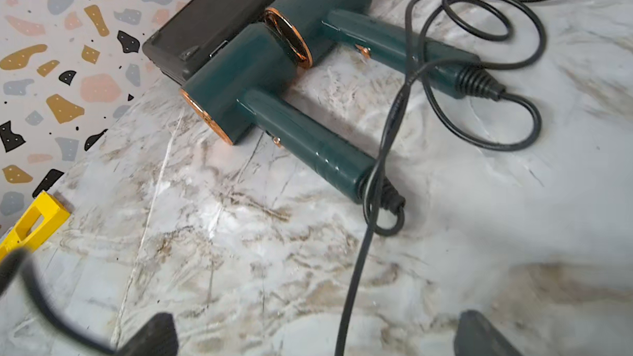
How far should the end effector advance along its axis to be level with the black case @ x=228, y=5? [inches] Roughly is fine. Just the number. Answer: 17
So is the black case left of the fingers, or right of them? Answer: left
